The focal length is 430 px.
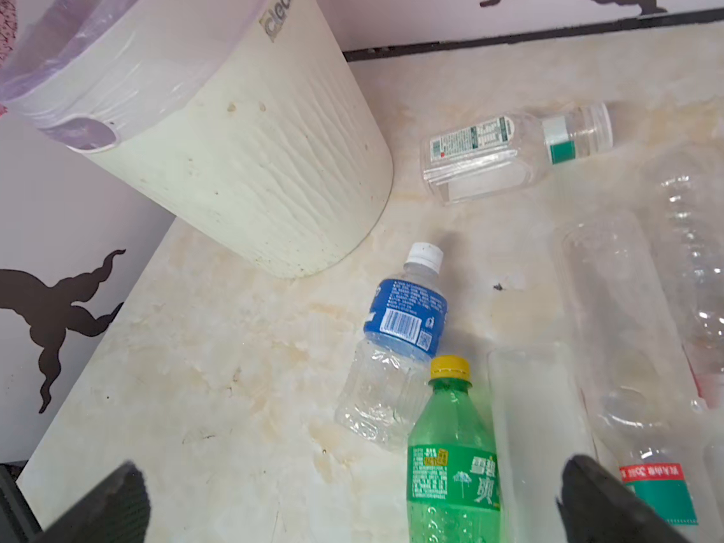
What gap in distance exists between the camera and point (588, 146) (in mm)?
366

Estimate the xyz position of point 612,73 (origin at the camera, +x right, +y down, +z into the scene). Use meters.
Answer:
(0.250, -0.186, 0.420)

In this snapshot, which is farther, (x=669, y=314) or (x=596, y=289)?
(x=596, y=289)

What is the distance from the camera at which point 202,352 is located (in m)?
0.526

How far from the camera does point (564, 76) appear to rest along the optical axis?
0.447 m

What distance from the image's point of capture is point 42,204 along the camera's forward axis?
1.973 feet

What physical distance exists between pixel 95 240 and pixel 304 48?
520 mm

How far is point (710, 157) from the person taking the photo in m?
0.346

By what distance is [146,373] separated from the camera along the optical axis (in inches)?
21.89

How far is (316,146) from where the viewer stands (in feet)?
1.225

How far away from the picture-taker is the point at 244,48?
11.34 inches

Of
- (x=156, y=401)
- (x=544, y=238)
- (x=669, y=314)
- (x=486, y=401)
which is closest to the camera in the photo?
(x=669, y=314)

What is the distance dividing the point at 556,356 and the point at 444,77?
37.4 cm

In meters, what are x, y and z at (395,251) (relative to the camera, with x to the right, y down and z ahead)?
(0.034, -0.021, 0.454)

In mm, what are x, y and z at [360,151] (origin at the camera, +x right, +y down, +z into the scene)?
(-2, -115, 426)

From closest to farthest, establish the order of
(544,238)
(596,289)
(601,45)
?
(596,289)
(544,238)
(601,45)

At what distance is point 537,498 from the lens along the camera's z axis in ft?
0.860

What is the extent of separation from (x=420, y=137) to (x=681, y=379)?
1.147 ft

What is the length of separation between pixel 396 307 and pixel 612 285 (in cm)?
15.3

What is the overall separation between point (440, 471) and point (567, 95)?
14.36 inches

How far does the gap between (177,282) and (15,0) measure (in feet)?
1.323

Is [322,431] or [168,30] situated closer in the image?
[168,30]
